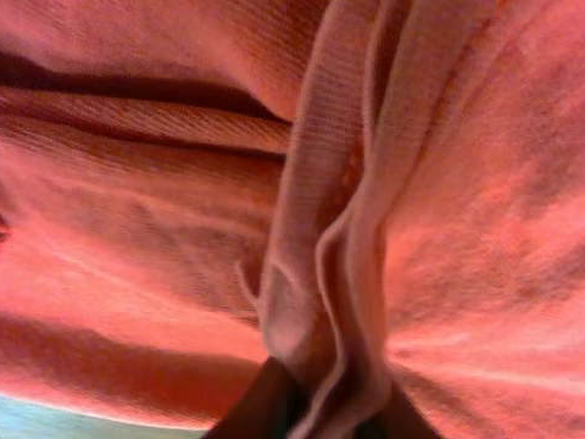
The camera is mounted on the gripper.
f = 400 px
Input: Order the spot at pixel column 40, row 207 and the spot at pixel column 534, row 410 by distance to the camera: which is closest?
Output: the spot at pixel column 40, row 207
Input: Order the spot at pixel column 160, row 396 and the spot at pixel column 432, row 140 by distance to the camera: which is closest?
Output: the spot at pixel column 432, row 140
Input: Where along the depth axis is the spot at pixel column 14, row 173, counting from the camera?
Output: 3.2 inches
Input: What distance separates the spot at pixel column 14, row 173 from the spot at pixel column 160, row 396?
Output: 2.6 inches
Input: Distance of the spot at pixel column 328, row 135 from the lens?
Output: 2.6 inches
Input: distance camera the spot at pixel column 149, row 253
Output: 3.3 inches
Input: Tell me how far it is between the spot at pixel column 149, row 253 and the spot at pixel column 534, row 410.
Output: 4.3 inches
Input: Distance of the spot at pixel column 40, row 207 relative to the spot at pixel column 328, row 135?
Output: 2.4 inches
